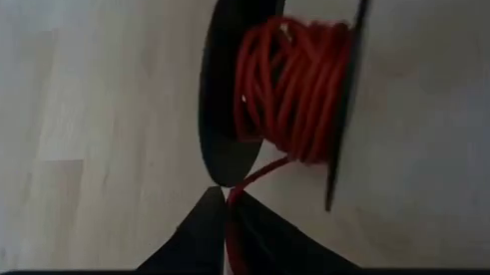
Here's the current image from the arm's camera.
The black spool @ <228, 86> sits 9.5cm from the camera.
